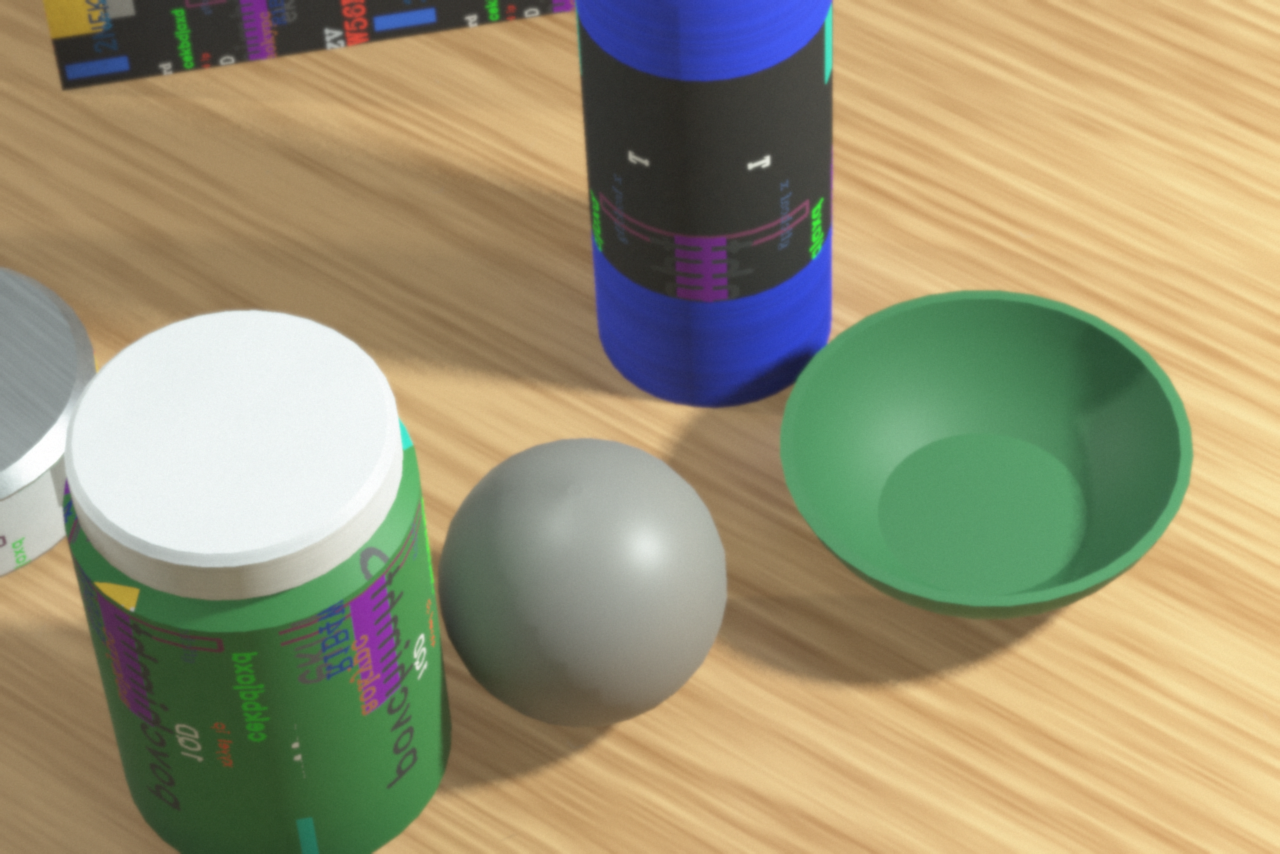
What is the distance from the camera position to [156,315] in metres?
0.982

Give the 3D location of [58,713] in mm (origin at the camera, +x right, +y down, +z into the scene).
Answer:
(-138, 68, 901)

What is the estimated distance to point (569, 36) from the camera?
104.3 cm

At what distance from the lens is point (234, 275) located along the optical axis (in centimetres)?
99.0

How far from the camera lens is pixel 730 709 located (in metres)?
0.895

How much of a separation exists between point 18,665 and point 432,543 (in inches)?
4.09

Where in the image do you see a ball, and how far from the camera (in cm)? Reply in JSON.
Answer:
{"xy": [582, 582], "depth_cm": 84.5}

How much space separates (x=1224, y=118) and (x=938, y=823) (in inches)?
9.44

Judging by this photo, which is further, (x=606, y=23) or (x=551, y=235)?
(x=551, y=235)

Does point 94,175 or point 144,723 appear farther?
point 94,175

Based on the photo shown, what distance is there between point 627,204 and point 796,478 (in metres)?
0.077

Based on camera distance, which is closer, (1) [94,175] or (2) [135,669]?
(2) [135,669]

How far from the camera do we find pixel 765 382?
0.951 m

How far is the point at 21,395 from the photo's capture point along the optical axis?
91.9 cm

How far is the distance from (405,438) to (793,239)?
139mm

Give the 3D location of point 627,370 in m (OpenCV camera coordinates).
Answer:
(-0.003, -0.014, 0.958)

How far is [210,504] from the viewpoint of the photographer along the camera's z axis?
787mm

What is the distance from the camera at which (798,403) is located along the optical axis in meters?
0.914
